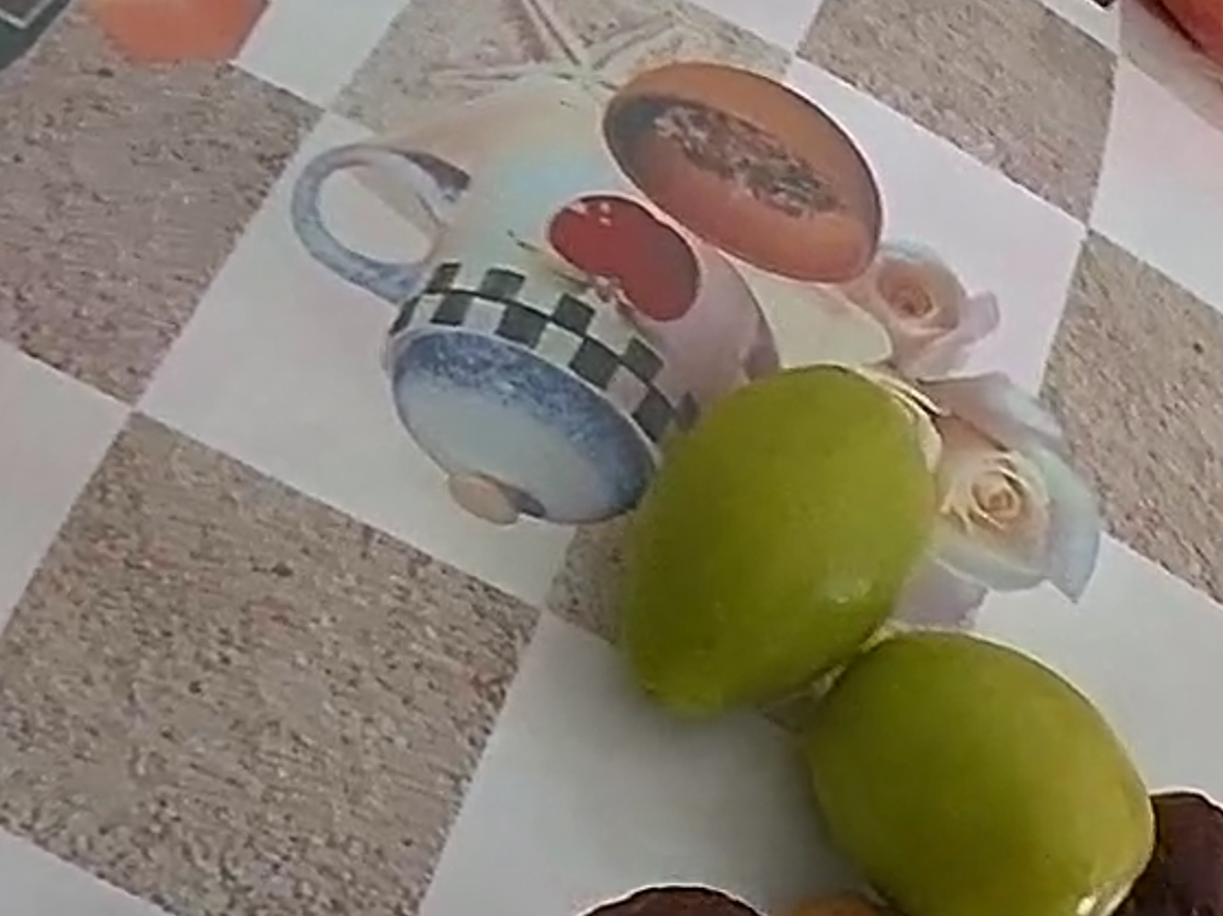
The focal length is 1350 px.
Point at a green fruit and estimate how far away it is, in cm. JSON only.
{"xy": [965, 768], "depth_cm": 17.0}
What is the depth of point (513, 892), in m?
0.179
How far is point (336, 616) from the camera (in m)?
0.182
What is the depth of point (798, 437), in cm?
17.7
